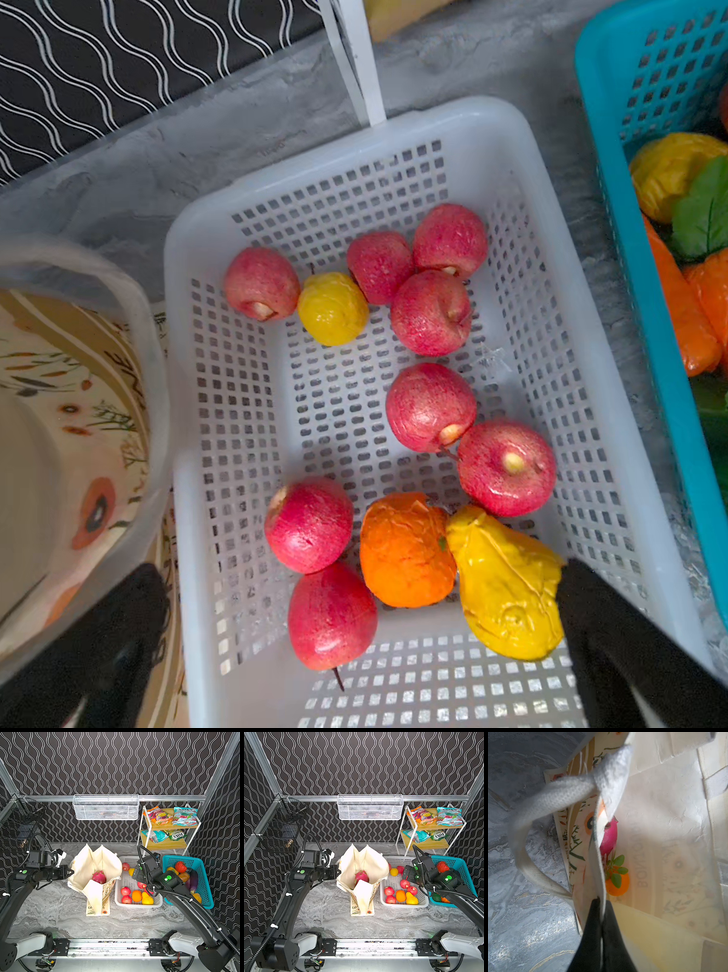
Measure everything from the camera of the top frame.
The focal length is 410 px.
Operator: Is the gap between the fingertips and the white basket at (x=461, y=130) smaller than 10 cm?
Robot: no
Operator: How far away from the fingertips is the orange at (x=405, y=548) (cm)? Leave out the unit.
Robot: 16.9
